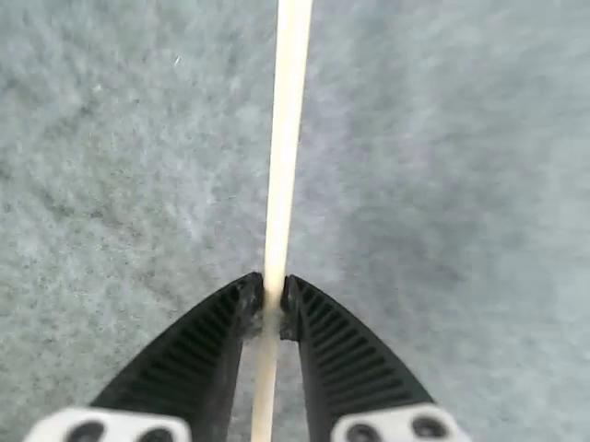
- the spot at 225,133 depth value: 8.9 in
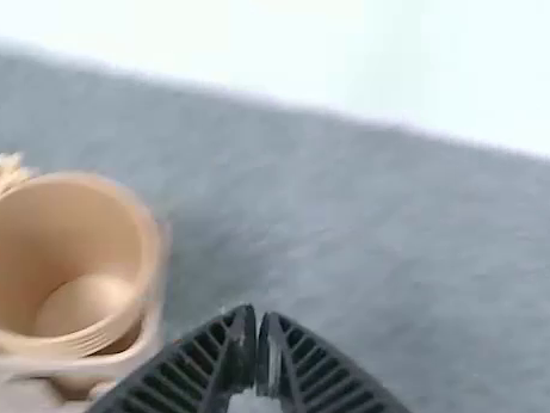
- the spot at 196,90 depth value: 20.1 in
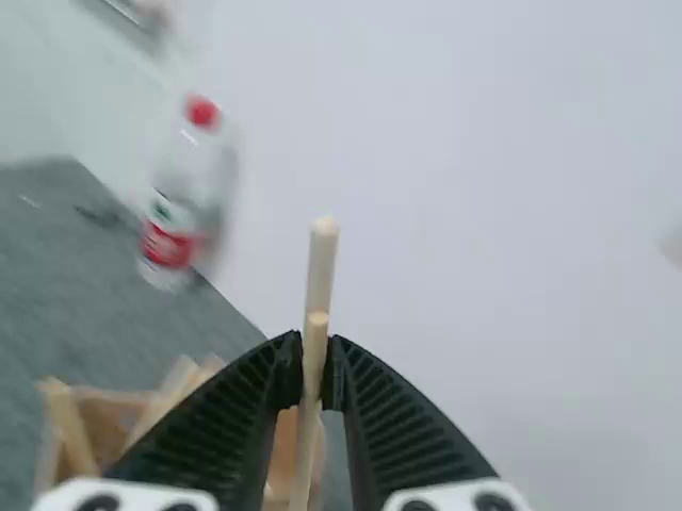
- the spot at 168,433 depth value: 3.4 in
